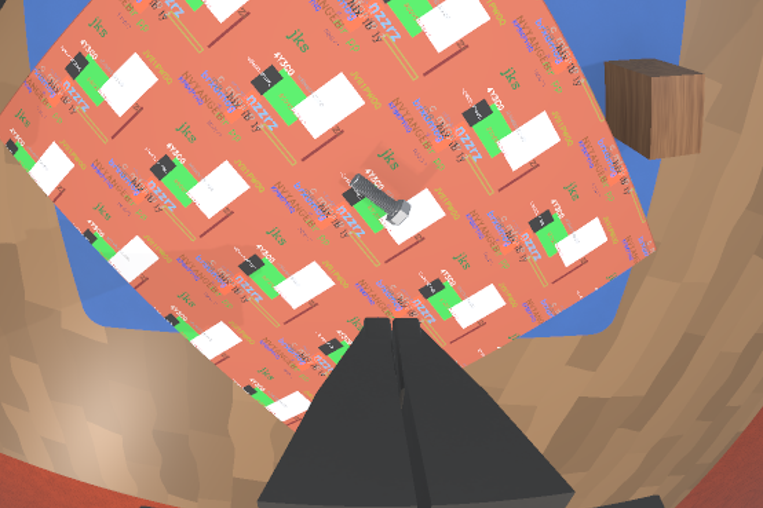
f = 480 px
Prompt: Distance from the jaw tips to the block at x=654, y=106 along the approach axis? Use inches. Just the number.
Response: 4.1

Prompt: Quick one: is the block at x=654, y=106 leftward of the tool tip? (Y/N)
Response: N

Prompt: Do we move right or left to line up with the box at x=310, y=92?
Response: left

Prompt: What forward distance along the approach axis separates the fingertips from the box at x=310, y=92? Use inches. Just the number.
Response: 2.9

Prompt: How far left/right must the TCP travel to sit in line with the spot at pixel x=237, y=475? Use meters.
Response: left by 0.113

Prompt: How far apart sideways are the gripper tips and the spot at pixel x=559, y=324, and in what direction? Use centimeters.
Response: right by 13.8

